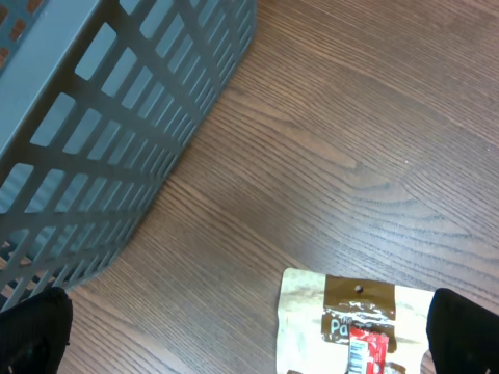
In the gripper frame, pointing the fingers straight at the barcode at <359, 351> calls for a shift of 0.11 m to the right and 0.20 m down.
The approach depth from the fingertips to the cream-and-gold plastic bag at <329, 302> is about 0.18 m.
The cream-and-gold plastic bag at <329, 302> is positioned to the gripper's right.
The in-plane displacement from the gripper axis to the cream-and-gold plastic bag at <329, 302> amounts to 0.08 m to the right and 0.18 m down.
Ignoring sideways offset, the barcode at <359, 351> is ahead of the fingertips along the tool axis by 0.14 m.
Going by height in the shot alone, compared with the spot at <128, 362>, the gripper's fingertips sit higher.
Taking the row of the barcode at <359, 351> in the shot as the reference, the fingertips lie above it.
